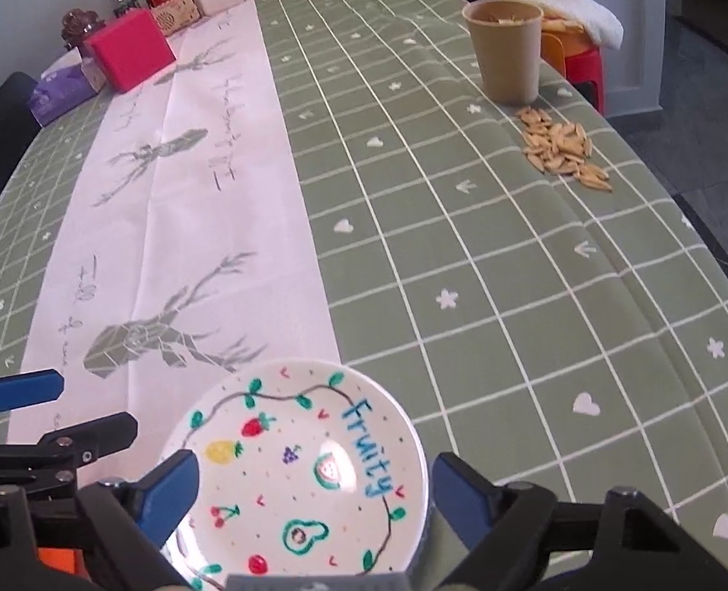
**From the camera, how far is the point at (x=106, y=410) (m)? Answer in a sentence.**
The distance between the lens and the point at (x=106, y=410) is 0.310 m.

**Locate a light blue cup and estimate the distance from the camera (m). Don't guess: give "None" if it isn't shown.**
None

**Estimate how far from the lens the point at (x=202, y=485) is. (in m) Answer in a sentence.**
The camera is separated from the point at (x=202, y=485) by 0.237 m.

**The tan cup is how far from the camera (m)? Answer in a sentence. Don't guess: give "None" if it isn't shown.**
From the viewpoint of this photo, the tan cup is 0.373 m away.

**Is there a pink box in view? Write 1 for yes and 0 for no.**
1

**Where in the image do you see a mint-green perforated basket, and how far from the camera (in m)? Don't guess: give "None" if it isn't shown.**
None

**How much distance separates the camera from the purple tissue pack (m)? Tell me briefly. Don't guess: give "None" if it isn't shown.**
The purple tissue pack sits 0.757 m from the camera.

